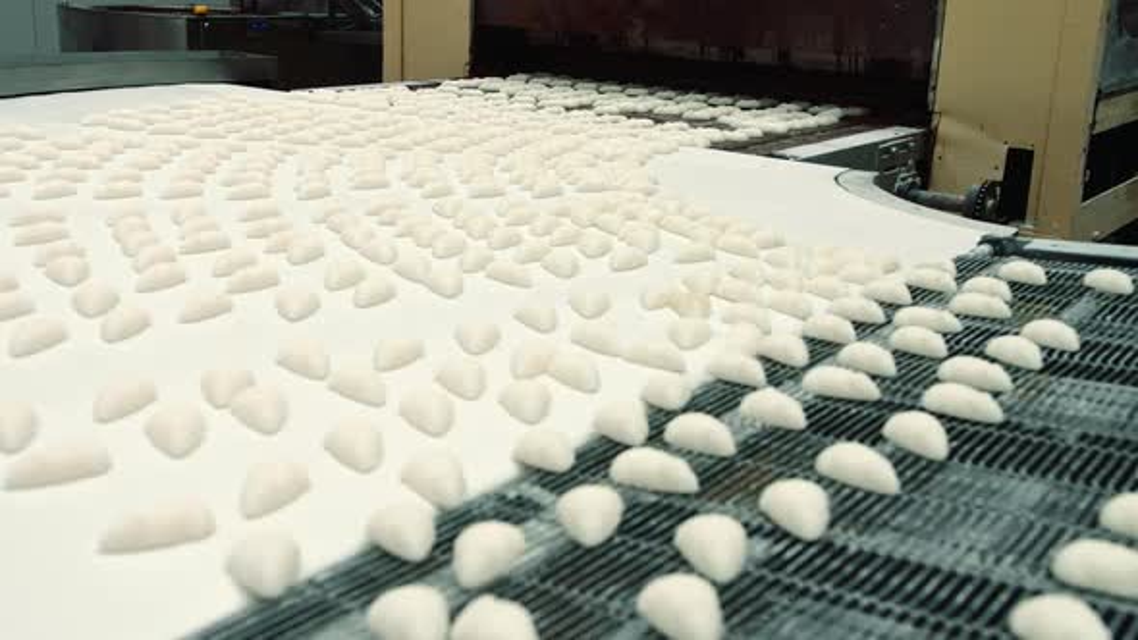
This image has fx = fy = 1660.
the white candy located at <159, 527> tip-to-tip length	5 centimetres
